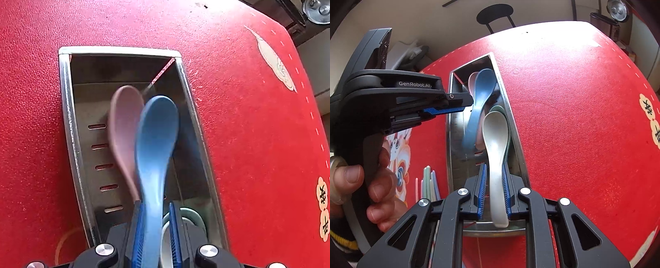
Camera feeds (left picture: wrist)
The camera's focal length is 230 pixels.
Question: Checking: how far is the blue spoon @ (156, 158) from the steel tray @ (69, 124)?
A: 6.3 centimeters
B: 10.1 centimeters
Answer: A: 6.3 centimeters

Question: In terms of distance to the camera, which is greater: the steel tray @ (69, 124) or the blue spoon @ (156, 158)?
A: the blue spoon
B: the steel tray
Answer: A: the blue spoon

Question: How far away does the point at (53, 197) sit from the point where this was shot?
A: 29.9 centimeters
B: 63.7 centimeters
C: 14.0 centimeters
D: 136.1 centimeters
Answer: C: 14.0 centimeters

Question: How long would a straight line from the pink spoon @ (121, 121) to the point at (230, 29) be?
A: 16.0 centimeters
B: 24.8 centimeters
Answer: B: 24.8 centimeters

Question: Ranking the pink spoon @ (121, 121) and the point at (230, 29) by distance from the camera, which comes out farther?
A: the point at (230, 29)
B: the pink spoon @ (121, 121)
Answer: A: the point at (230, 29)

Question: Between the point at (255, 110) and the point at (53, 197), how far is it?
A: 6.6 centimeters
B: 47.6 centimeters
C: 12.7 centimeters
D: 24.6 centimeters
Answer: D: 24.6 centimeters

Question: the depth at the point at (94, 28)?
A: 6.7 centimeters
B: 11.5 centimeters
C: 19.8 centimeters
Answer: C: 19.8 centimeters

